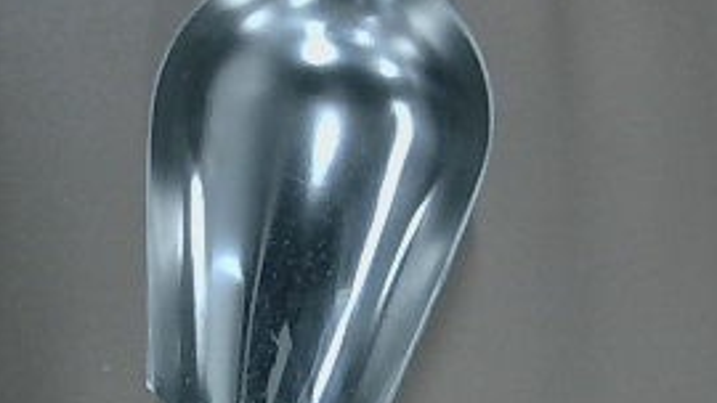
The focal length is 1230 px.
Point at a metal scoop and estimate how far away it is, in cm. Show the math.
Pixel: (322, 237)
Edge pixels: (172, 45), (482, 55)
Apparent span = sqrt((482 - 172)^2 + (55 - 45)^2) = 310 px
True span ≈ 8.7 cm
Distance = focal length * true span / apparent span = 1230 * 8.7 / 310 = 34.5 cm
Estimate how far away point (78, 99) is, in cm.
38.7
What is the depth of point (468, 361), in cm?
38.0
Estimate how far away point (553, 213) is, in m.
0.382
